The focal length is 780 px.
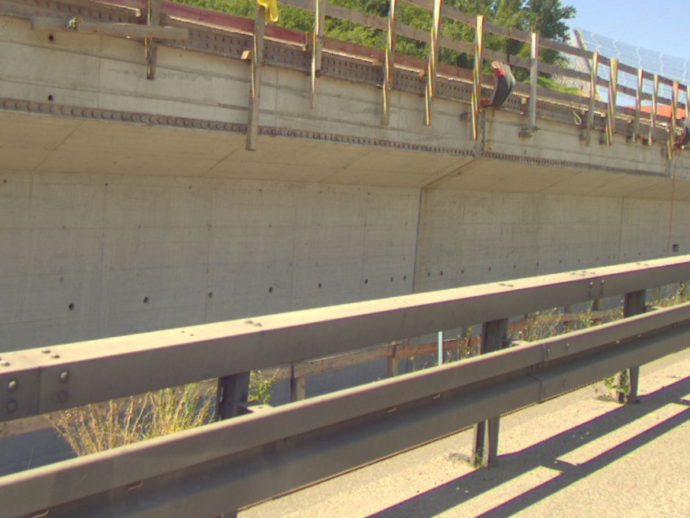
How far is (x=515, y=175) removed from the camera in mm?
16065

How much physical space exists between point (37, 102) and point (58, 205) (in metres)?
1.72

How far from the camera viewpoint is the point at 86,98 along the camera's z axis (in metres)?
7.38

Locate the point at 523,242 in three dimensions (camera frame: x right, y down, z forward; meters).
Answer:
(3.67, -0.38, 17.67)

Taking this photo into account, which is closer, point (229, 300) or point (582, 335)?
point (229, 300)

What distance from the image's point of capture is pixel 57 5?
7015 millimetres

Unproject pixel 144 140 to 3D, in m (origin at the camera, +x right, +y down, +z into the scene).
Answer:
(-2.23, -1.26, 8.46)

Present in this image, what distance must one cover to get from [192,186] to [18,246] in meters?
2.62

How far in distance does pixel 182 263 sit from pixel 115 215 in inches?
50.4

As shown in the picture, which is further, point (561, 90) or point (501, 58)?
point (561, 90)

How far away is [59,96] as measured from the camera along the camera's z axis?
7.15 m

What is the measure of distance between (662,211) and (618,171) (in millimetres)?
6429

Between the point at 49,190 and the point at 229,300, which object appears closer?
the point at 49,190

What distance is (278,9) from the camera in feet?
29.7

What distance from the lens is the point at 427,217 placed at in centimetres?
1452

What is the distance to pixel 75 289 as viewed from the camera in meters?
8.72

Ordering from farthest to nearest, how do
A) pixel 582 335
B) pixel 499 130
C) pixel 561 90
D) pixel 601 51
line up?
pixel 601 51, pixel 561 90, pixel 499 130, pixel 582 335

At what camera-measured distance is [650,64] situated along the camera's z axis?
19061 millimetres

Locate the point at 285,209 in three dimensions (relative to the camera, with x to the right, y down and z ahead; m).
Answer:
(-0.88, -0.68, 11.50)

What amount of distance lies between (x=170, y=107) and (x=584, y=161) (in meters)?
11.2

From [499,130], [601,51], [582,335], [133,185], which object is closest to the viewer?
[133,185]

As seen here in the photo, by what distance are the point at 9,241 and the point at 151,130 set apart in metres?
1.94

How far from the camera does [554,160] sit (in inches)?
632
